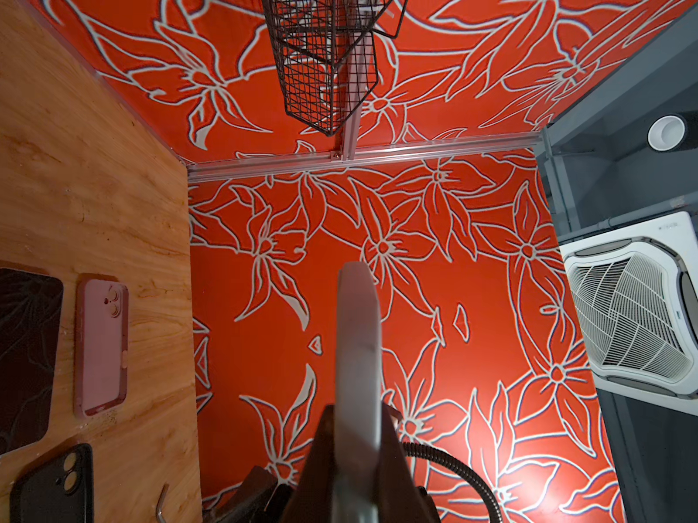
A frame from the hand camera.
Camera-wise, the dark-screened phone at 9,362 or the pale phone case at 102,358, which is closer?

The dark-screened phone

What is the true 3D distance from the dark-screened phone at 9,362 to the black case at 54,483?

Approximately 12.7 centimetres

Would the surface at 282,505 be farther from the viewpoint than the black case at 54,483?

No

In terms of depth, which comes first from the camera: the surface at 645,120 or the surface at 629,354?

The surface at 629,354

